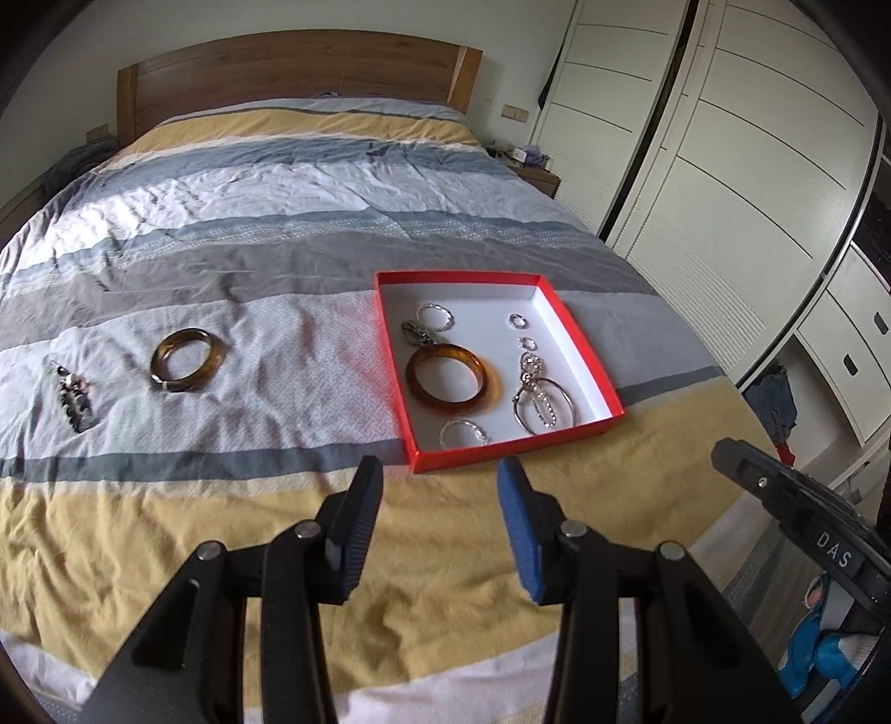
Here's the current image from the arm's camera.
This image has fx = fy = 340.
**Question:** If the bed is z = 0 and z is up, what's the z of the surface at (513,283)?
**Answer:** approximately 30 mm

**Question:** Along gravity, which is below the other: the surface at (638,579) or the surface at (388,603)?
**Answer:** the surface at (388,603)

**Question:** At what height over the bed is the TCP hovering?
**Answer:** approximately 117 mm

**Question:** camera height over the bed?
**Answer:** approximately 236 mm

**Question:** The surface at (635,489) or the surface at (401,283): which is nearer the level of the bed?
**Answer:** the surface at (635,489)

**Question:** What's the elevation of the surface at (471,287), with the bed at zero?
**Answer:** approximately 22 mm

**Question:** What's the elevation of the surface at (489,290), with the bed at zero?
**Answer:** approximately 18 mm

